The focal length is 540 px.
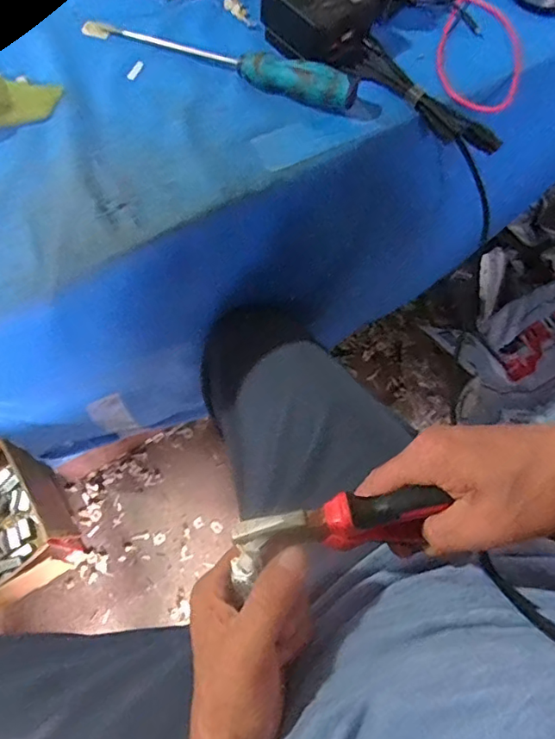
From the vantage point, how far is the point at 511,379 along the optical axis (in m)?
1.023

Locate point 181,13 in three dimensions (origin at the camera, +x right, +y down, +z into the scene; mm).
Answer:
(-93, -344, 520)

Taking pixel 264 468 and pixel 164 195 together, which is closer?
pixel 164 195

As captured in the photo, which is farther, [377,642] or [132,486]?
[132,486]

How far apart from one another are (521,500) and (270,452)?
0.253m

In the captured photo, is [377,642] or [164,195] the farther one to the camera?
[164,195]

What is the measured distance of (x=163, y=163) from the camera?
447 mm

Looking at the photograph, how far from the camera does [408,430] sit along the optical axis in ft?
1.605

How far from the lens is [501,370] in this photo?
3.391 feet

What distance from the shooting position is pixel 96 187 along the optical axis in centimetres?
43.0

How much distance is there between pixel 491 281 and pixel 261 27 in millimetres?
704

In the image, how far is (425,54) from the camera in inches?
20.08

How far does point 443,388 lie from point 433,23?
0.659m

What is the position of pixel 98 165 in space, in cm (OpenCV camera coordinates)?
(-14.6, -16.7, 44.0)

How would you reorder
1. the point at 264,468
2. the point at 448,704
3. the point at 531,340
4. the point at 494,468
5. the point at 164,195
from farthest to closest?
1. the point at 531,340
2. the point at 264,468
3. the point at 164,195
4. the point at 494,468
5. the point at 448,704

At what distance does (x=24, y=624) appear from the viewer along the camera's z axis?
88.4 cm

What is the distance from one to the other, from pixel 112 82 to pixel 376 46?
24.1 centimetres

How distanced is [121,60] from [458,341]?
2.458 ft

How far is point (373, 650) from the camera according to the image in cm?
30.2

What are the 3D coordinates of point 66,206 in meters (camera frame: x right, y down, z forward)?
(-0.165, -0.128, 0.422)

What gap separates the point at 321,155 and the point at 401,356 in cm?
67.0

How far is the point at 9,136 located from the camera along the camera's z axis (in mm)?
446

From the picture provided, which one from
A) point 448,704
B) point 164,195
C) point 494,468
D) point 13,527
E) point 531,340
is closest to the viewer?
point 448,704
